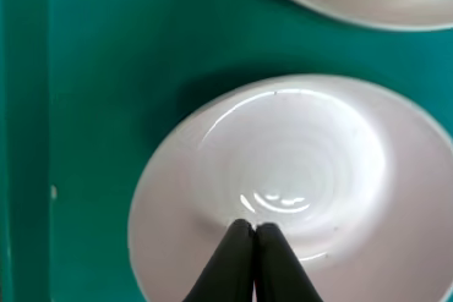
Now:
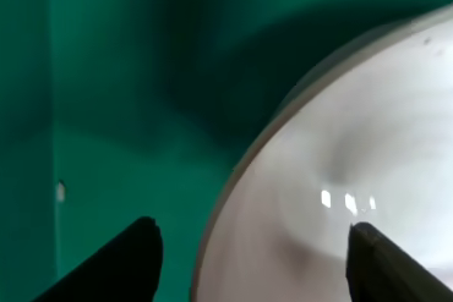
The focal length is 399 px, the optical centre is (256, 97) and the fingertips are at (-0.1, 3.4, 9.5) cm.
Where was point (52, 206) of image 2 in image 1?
[48, 201]
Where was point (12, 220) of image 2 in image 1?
[23, 210]
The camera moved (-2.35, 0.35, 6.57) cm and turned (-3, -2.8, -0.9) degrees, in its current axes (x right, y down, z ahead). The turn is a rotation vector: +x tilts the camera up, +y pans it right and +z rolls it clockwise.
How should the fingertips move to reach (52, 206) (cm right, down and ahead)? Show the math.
Match in image 1: (48, 201)
Lens distortion: small
With the camera's turn undone = (48, 201) rotated by (3, 2.8, 0.9) degrees = (73, 174)
Disparity in y = 174 - 206 = -32 px
Pixels from centre = 174 - 97 = 77 px
Depth = (focal length * move down - pixels from centre * move ahead) / disparity = (399 * 0.35 - 77 * 6.57) / (-32) = (139.65 - 505.89) / (-32) = -366.24 / (-32) = 11.4 cm
Right of the camera = (x - centre x) * depth / focal length = (52 - 256) * 11.4 / 399 = -5.8 cm
Down from the camera = (y - centre y) * depth / focal length = (206 - 97) * 11.4 / 399 = 3.1 cm
Offset = (right, down, depth) - fingertips = (-5.8, 3.1, 11.4) - (-0.1, 3.4, 9.5) = (-5.7, -0.3, 1.9) cm
Between the fingers? no
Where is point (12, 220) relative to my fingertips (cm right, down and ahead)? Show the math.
Match in image 1: (23, 210)
Lens distortion: small
With the camera's turn undone = (23, 210) rotated by (3, 2.8, 0.9) degrees = (50, 182)
Disparity in x = 50 - 12 = 38 px
Pixels from centre = 50 - 256 = -206 px
Depth = (focal length * move right - pixels from centre * move ahead) / disparity = (399 * (-2.35) - (-206) * 6.57) / 38 = (-937.65 - (-1353.42)) / 38 = 415.77 / 38 = 10.9 cm
Right of the camera = (x - centre x) * depth / focal length = (12 - 256) * 10.9 / 399 = -6.7 cm
Down from the camera = (y - centre y) * depth / focal length = (220 - 97) * 10.9 / 399 = 3.4 cm
Offset = (right, down, depth) - fingertips = (-6.7, 3.4, 10.9) - (-0.1, 3.4, 9.5) = (-6.6, 0.0, 1.4) cm
Between the fingers? no
